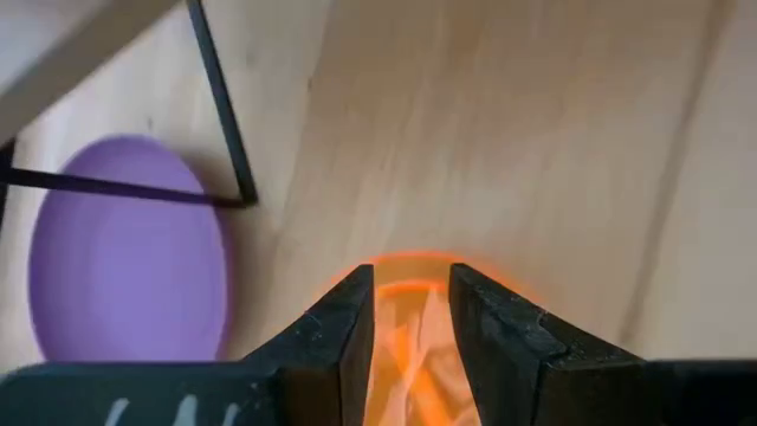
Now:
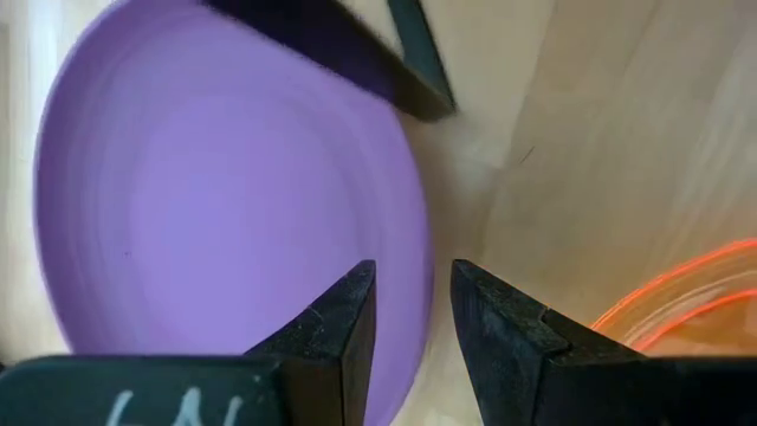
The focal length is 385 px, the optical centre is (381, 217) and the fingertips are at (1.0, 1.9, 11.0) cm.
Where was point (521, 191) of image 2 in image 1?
[292, 245]
